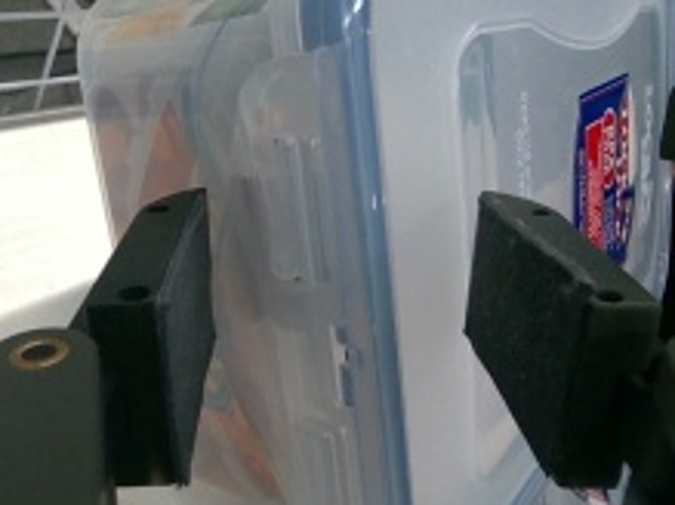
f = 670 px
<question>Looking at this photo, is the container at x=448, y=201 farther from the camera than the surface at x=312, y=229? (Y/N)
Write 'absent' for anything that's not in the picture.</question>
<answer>Y</answer>
